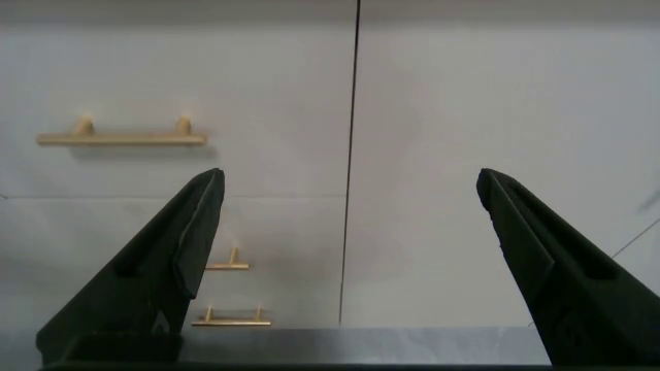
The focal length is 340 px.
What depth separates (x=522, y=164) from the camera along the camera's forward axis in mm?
376

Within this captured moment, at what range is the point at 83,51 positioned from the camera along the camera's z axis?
0.835 feet

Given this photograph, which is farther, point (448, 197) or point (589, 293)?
point (448, 197)

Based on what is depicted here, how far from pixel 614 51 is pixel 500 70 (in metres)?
0.087

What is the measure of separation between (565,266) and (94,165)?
0.423 metres

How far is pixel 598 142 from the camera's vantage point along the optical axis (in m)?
0.348

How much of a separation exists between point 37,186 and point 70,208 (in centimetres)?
4.9

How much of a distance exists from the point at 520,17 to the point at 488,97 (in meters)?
0.072

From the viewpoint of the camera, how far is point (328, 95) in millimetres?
300

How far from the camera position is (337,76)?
0.926ft

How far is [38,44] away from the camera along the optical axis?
0.249 metres

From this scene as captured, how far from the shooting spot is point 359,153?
360mm

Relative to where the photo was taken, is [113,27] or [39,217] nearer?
[113,27]

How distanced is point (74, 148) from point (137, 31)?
172mm

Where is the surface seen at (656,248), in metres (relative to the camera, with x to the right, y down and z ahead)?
(0.504, 0.101, 0.510)

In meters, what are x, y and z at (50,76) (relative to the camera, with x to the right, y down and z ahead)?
(-0.228, -0.087, 0.272)

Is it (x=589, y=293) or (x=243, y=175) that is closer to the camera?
(x=589, y=293)

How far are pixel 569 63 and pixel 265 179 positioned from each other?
0.310m

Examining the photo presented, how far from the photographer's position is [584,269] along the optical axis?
7.7cm

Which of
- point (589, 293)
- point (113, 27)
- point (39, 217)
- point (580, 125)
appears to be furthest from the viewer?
point (39, 217)

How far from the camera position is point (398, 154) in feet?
1.183

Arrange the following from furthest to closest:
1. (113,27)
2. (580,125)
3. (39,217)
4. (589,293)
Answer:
(39,217) → (580,125) → (113,27) → (589,293)

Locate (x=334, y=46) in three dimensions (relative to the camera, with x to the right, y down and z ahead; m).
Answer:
(0.005, -0.106, 0.259)
